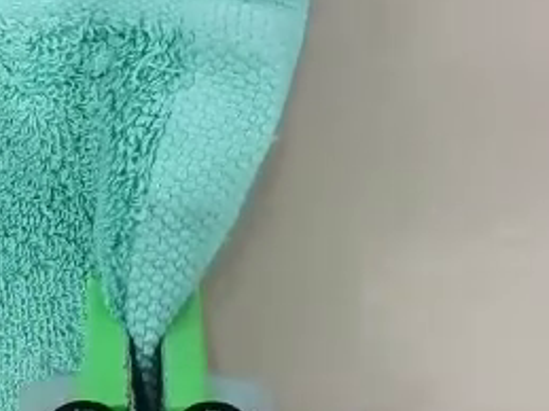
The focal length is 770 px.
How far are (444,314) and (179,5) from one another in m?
0.115

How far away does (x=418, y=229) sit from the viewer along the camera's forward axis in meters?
0.190

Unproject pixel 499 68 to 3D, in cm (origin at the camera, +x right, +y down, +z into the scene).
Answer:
(5.6, -3.2, 18.2)

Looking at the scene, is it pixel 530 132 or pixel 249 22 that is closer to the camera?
pixel 249 22

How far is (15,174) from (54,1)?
0.033 m

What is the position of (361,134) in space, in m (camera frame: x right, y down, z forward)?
(0.020, -0.016, 0.179)

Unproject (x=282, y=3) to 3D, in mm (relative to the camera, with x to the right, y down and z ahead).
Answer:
(2, -35, 130)

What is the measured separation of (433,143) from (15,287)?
4.01 inches

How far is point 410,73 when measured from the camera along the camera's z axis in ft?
0.581

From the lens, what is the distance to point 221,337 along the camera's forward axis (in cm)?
18.6

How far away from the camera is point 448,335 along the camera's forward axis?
202 millimetres

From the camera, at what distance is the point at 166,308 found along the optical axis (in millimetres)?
130

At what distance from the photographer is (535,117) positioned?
18.9 centimetres

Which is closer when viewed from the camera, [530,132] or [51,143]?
[51,143]

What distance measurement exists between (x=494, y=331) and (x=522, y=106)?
6.1 cm

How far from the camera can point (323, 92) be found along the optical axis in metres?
0.173

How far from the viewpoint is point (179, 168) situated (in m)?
0.126

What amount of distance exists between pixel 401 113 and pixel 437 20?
0.92 inches

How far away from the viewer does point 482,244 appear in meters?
0.196

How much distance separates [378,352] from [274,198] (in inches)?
2.07
